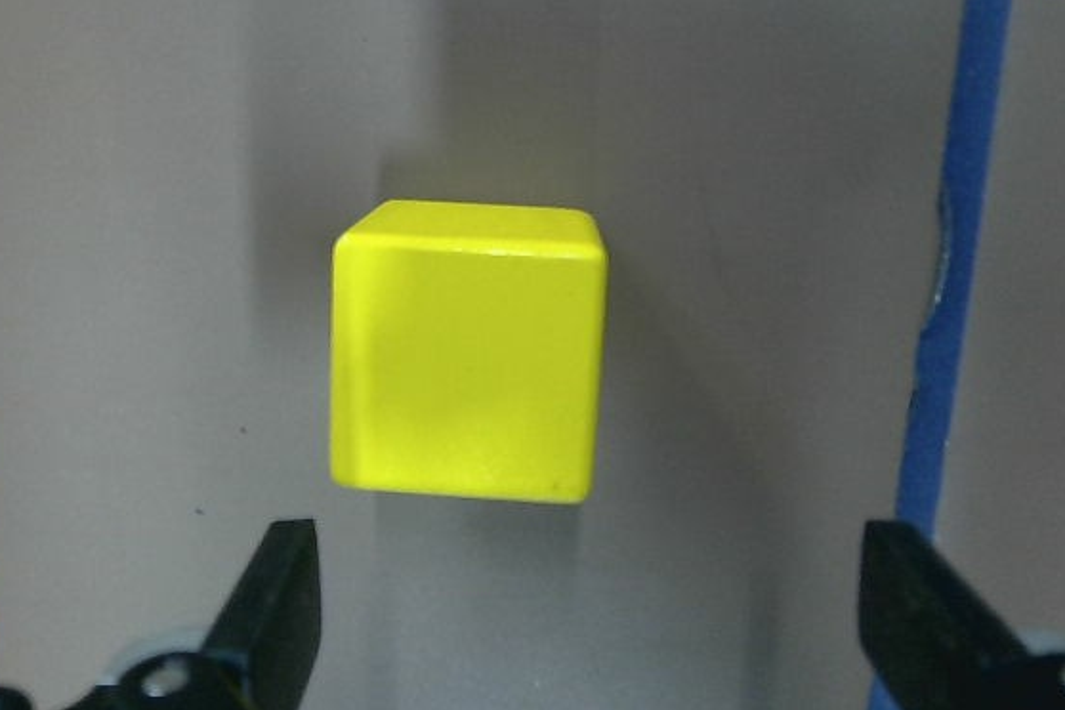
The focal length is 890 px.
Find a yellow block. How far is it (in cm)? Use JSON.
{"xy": [468, 308], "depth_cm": 16.4}
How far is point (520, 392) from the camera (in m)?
0.166
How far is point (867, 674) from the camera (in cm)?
23.1
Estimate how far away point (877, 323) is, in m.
0.210
